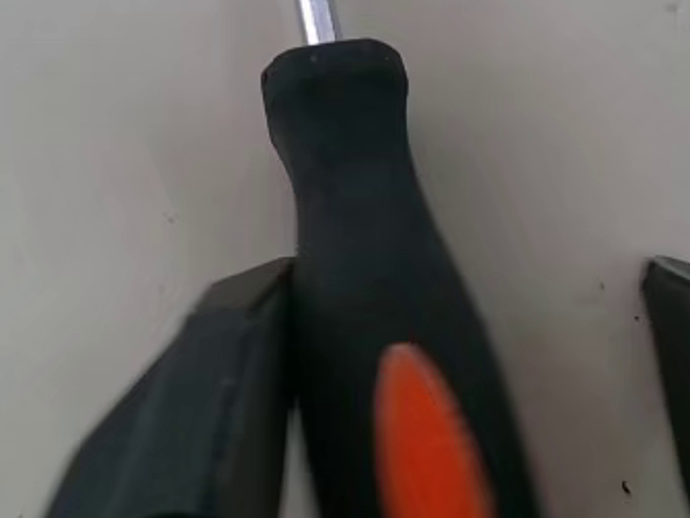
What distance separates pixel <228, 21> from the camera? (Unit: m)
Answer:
From the lens, pixel <228, 21> is about 0.114m away.
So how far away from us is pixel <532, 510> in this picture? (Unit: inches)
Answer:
The depth of pixel <532, 510> is 3.0in.
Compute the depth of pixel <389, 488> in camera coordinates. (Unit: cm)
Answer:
From the lens, pixel <389, 488> is about 7.5cm away.
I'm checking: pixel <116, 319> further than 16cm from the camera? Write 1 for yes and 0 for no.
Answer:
0
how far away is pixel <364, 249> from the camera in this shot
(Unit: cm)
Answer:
From the lens, pixel <364, 249> is about 8.9cm away.
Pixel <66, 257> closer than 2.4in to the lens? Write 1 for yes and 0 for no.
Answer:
0
